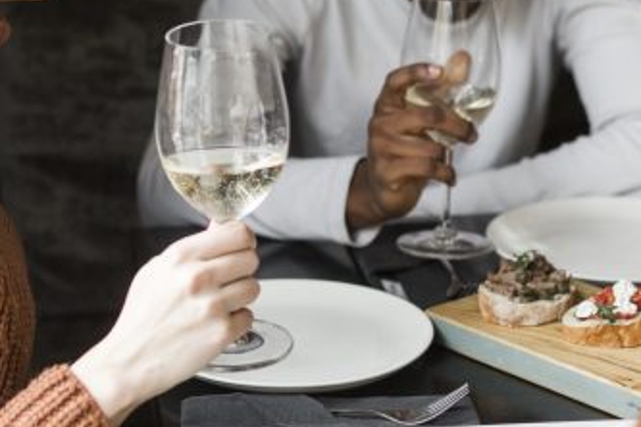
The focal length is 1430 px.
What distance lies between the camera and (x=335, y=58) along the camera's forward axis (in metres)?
2.39

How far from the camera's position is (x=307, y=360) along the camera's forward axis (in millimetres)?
1375

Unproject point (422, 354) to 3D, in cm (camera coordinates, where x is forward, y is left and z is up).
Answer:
(142, -10, -14)

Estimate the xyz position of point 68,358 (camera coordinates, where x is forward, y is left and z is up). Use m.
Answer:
(3.00, 0.53, -0.31)

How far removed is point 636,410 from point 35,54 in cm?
179

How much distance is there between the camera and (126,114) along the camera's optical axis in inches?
113

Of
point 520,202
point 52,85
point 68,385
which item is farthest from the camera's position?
point 52,85

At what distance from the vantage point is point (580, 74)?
7.70ft

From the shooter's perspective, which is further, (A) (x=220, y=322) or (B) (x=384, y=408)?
(B) (x=384, y=408)

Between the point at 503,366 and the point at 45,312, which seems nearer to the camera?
the point at 503,366

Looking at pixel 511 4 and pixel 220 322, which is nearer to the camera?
pixel 220 322

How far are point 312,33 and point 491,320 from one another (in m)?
1.04

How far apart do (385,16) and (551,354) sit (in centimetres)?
115

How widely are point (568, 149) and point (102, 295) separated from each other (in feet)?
3.96

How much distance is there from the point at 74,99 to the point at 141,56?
16 cm

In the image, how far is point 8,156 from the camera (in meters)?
2.86

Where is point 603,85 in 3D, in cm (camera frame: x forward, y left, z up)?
(229, -44, 20)

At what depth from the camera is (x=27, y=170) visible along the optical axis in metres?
2.88

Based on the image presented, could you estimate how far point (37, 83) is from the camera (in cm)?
283

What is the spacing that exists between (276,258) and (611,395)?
0.55 meters

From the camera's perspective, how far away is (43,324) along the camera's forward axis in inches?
116

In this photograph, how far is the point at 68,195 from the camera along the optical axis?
9.55 ft

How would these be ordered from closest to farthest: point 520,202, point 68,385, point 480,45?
1. point 68,385
2. point 480,45
3. point 520,202
